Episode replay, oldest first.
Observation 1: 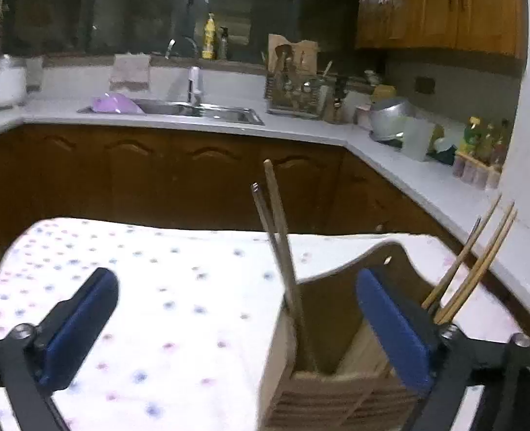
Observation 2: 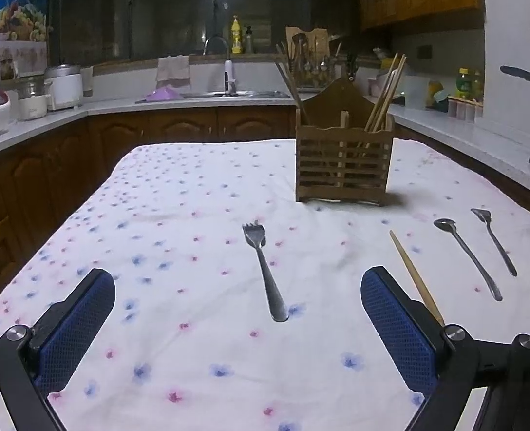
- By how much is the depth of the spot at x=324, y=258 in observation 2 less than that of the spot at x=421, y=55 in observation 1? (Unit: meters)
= 0.95
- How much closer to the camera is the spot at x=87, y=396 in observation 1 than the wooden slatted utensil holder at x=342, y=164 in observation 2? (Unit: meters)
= 0.21
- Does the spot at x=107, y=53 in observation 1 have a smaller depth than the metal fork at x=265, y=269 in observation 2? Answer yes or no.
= no
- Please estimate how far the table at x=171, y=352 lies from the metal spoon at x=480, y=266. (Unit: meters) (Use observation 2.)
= 0.34
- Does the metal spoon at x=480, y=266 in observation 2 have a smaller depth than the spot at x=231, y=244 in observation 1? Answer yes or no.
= yes
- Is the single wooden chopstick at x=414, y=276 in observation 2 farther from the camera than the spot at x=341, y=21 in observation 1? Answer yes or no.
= no
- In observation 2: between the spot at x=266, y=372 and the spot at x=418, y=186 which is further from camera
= spot at x=418, y=186
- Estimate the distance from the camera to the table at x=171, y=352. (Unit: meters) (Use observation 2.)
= 0.21
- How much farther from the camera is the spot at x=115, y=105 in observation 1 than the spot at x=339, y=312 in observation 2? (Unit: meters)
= 0.90
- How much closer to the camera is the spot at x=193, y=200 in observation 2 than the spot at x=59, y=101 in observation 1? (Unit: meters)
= 0.83
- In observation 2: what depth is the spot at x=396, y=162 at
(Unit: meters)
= 0.64
